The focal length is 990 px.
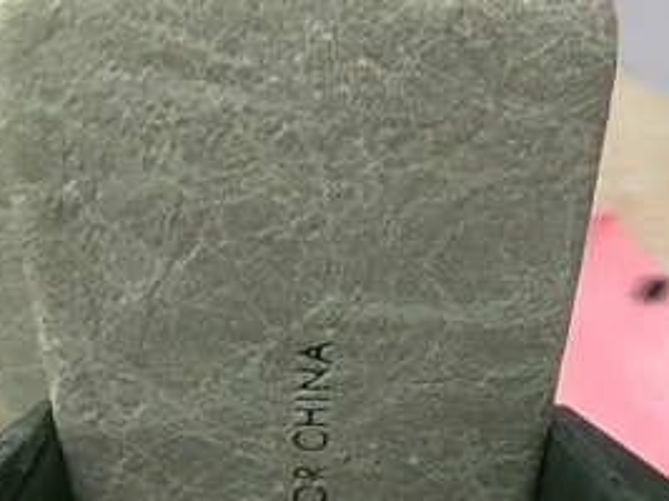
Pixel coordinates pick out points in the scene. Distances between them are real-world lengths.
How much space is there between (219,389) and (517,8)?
0.186 feet

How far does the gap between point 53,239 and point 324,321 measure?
32 millimetres

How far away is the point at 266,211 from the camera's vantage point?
108 mm

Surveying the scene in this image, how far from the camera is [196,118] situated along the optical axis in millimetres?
102

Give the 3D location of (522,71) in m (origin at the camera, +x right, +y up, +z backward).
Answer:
(0.019, 0.018, -0.099)

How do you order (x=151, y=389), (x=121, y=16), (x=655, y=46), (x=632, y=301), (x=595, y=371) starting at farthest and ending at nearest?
(x=655, y=46) → (x=632, y=301) → (x=595, y=371) → (x=151, y=389) → (x=121, y=16)

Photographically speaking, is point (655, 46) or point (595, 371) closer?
point (595, 371)

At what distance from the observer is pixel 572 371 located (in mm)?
580

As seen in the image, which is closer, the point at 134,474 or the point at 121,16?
the point at 121,16

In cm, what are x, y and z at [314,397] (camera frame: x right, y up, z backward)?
(-0.2, -1.8, -12.1)

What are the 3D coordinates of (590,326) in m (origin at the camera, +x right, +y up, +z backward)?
(0.160, -0.048, -0.611)

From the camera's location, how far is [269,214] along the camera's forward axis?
0.108m

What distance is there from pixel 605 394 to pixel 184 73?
0.507m

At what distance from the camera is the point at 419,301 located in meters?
0.114

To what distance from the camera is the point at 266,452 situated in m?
0.125

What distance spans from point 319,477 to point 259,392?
1.6cm

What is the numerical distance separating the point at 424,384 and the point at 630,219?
2.071ft

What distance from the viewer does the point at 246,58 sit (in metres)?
0.099

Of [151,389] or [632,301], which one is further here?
[632,301]

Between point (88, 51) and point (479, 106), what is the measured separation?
0.040 m

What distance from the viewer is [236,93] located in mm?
101

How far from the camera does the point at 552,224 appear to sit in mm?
109

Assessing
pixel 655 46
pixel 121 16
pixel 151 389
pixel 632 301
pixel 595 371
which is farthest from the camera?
pixel 655 46
